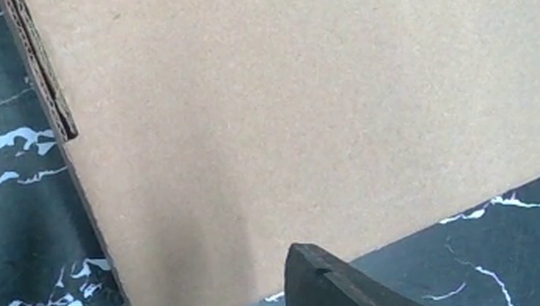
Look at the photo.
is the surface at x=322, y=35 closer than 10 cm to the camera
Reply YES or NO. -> NO
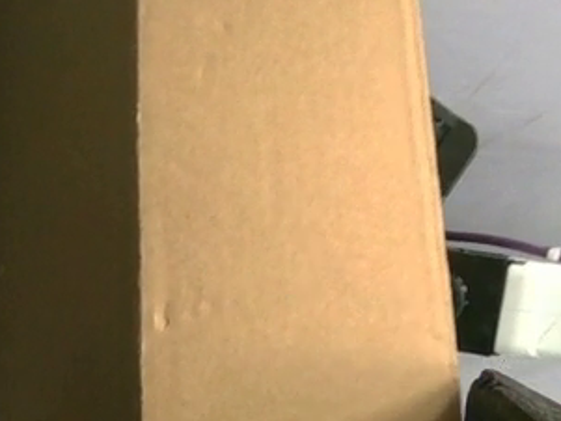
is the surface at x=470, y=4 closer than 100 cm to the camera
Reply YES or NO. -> YES
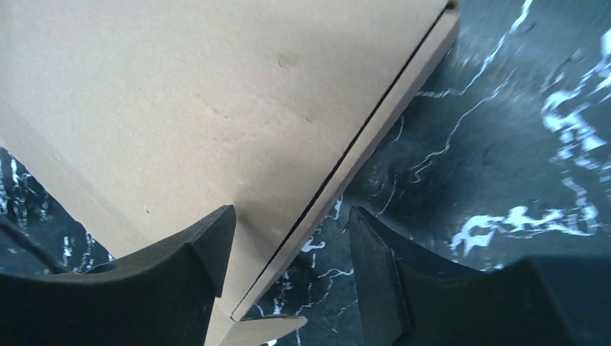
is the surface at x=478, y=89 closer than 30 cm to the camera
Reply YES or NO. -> YES
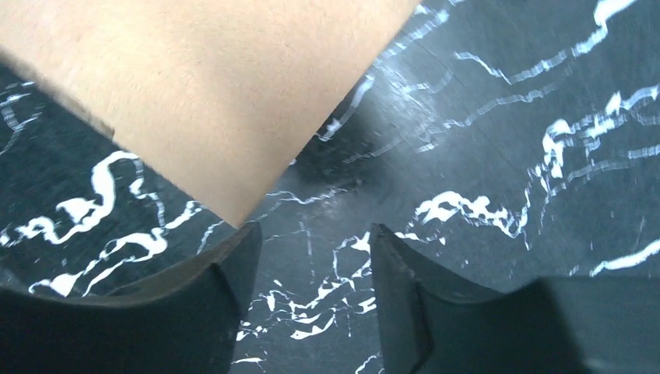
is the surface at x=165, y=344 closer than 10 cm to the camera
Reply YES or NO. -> YES
